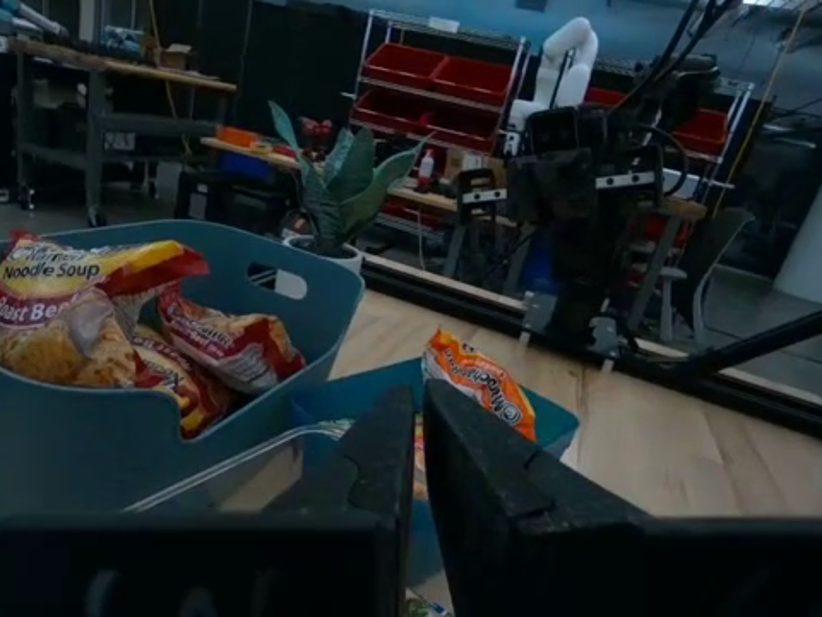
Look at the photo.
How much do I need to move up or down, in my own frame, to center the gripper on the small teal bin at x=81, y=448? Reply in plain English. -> The gripper-frame vertical offset from the gripper line to the small teal bin at x=81, y=448 comes out to 8.0 centimeters down.
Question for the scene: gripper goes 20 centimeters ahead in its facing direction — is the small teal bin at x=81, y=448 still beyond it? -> nope
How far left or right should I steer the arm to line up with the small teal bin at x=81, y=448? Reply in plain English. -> The off-center distance of the small teal bin at x=81, y=448 from the gripper centerline is 13.7 centimeters left.
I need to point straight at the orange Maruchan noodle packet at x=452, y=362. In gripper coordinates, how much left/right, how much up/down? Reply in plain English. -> Aligning the claw with the orange Maruchan noodle packet at x=452, y=362 in the gripper's own frame takes 4.5 centimeters right and 11.5 centimeters down.
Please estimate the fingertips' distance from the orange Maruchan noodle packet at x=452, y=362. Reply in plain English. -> Right now, the orange Maruchan noodle packet at x=452, y=362 is 29.6 centimeters from the gripper tips.
